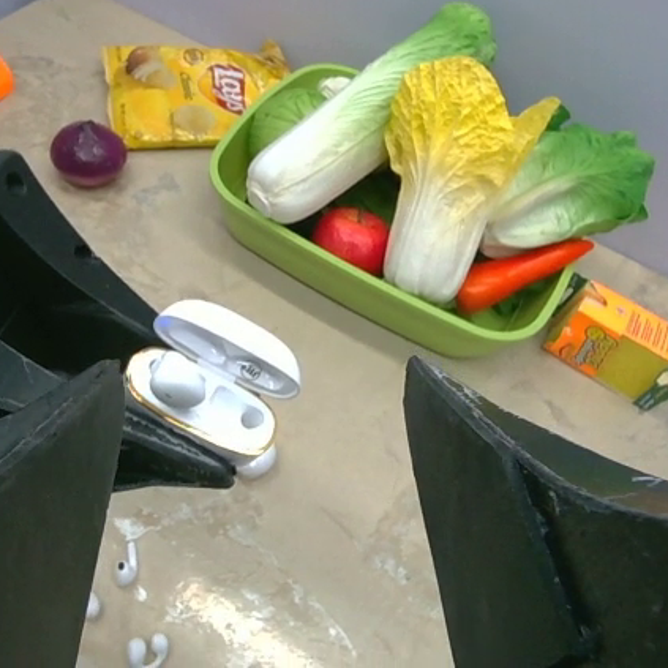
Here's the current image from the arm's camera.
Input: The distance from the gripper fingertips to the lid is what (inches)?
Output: 2.0 inches
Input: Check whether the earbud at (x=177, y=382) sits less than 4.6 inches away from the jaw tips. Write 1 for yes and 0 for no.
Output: 1
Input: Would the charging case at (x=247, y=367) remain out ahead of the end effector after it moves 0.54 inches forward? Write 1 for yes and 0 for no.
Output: 1
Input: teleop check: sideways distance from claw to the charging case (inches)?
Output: left by 0.2 inches
